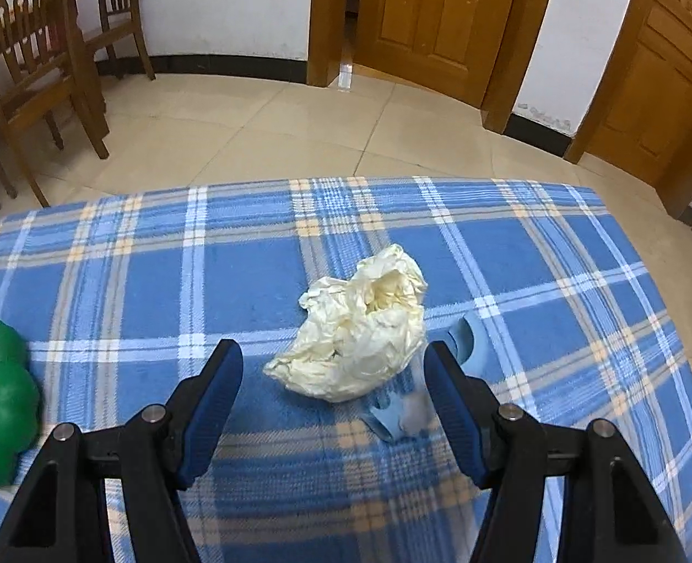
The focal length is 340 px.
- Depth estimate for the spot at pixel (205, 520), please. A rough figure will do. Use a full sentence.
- In camera coordinates, the spot at pixel (205, 520) has a depth of 10 cm.
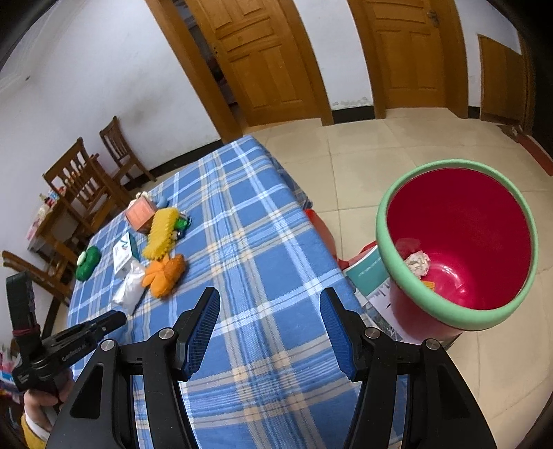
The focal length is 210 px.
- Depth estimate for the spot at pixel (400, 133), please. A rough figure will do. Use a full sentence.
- In camera coordinates, the spot at pixel (400, 133) has a depth of 119 cm.
